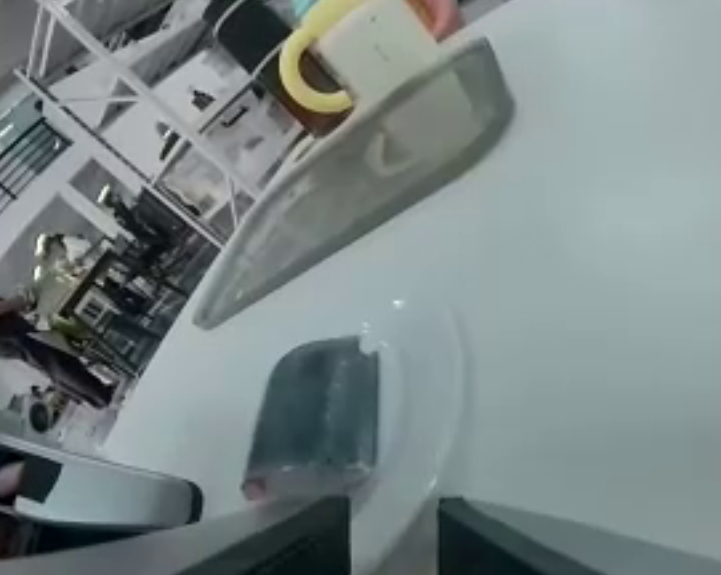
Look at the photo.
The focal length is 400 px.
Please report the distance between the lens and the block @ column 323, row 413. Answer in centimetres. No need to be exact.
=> 14 cm
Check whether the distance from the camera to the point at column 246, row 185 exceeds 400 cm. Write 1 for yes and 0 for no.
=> 0
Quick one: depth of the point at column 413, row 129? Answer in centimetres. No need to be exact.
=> 33 cm
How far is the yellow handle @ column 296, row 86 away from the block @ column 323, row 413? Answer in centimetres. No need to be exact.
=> 44 cm
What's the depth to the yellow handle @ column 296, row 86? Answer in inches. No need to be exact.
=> 18 in
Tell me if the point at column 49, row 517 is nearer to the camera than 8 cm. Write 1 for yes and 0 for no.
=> 0
